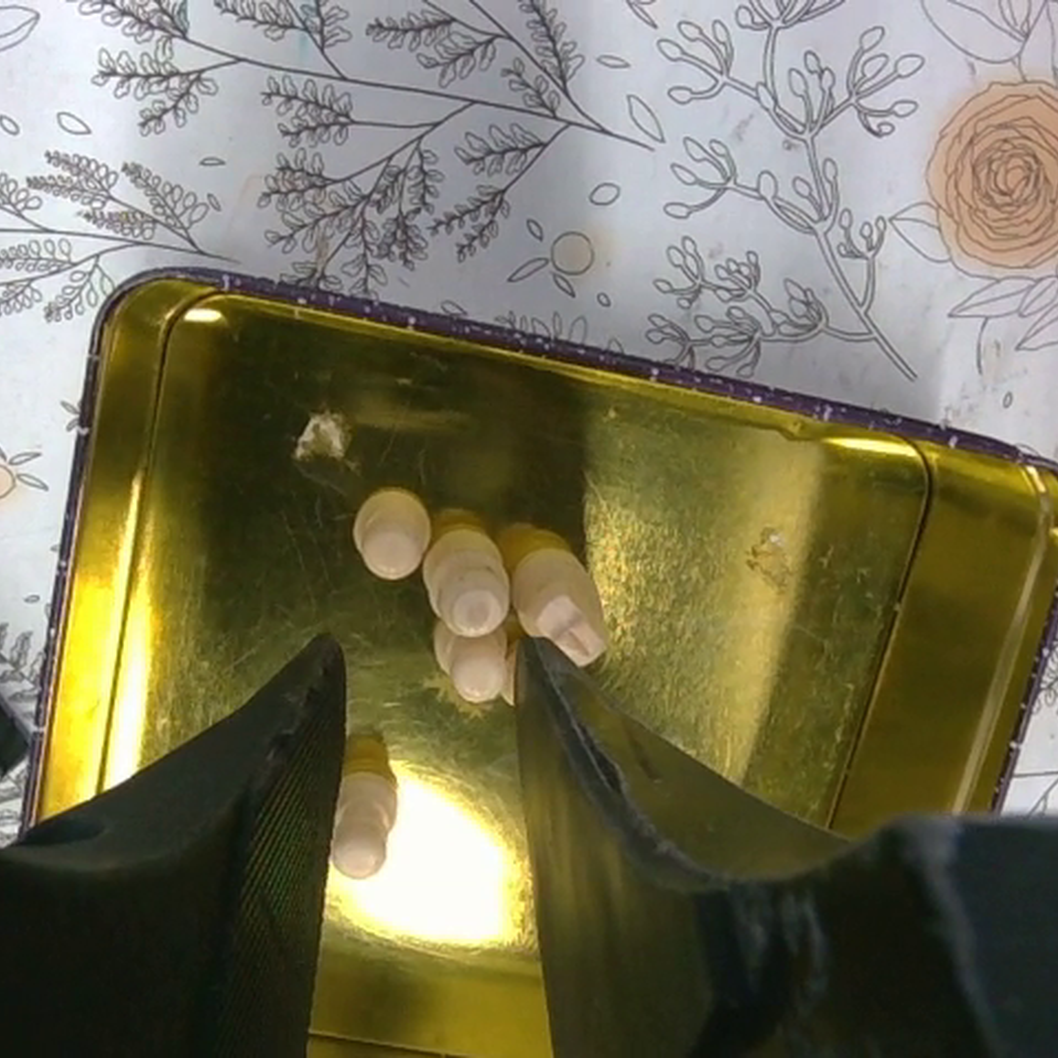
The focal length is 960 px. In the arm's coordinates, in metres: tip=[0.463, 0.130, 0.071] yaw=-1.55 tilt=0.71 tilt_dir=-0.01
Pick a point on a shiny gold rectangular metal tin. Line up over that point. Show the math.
Shiny gold rectangular metal tin: at (827, 556)
Where the gripper would land: (429, 615)
Gap right in the image ≈ 0.089 m
Gap up in the image ≈ 0.004 m
Image right, in the arm's axes = (cos(yaw), sin(yaw)) = (cos(-1.55), sin(-1.55)) = (0.021, -1.000)
Image up, in the arm's axes = (-sin(yaw), cos(yaw)) = (1.000, 0.021)
Move = gap right × image right + gap up × image up = 0.089 × (0.021, -1.000) + 0.004 × (1.000, 0.021) = (0.006, -0.089) m
New position = tip + move = (0.463, 0.130) + (0.006, -0.089) = (0.469, 0.041) m
Length of the move = √(0.006² + (-0.089)²) = 0.089 m
Lined up to begin with (within 0.02 m)? 0.089 ≥ 0.02, so no
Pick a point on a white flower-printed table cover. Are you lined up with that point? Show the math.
White flower-printed table cover: at (787, 192)
Where the gripper would land: (429, 615)
Gap right in the image ≈ 0.077 m
Gap up in the image ≈ 0.082 m
Image right, in the arm's axes = (cos(yaw), sin(yaw)) = (cos(-1.55), sin(-1.55)) = (0.021, -1.000)
Image up, in the arm's axes = (-sin(yaw), cos(yaw)) = (1.000, 0.021)
Move = gap right × image right + gap up × image up = 0.077 × (0.021, -1.000) + 0.082 × (1.000, 0.021) = (0.084, -0.075) m
New position = tip + move = (0.463, 0.130) + (0.084, -0.075) = (0.547, 0.055) m
Length of the move = √(0.084² + (-0.075)²) = 0.113 m
Lined up (within 0.02 m)? 0.113 ≥ 0.02, so no
